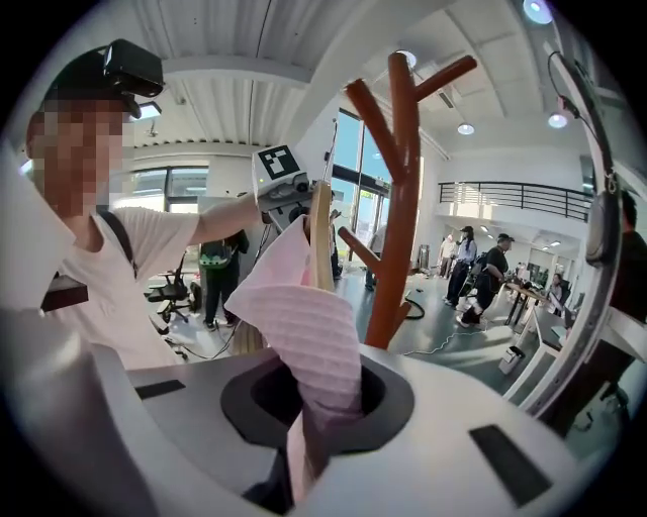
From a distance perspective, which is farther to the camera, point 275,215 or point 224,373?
point 275,215

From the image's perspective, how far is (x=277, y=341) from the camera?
75mm

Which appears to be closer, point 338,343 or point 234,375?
point 234,375

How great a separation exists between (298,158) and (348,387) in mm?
290

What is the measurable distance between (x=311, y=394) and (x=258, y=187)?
251mm

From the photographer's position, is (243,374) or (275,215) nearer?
(243,374)

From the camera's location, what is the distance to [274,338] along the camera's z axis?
0.249 ft

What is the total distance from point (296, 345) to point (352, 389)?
3.9cm

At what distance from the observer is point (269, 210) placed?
0.757ft

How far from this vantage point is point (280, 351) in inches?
2.88

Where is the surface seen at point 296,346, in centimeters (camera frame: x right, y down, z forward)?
(-1.4, 4.6, 7.4)

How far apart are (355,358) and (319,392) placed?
0.03 metres

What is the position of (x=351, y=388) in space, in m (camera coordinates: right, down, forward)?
(0.015, 0.070, 0.067)

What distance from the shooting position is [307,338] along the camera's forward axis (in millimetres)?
74

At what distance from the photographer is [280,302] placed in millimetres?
81

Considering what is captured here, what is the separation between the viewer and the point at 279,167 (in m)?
0.22

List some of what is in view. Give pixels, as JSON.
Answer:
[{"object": "white ribbed ceiling", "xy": [233, 50]}, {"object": "railed mezzanine", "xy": [527, 198]}]

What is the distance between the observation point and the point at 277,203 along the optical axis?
0.762ft
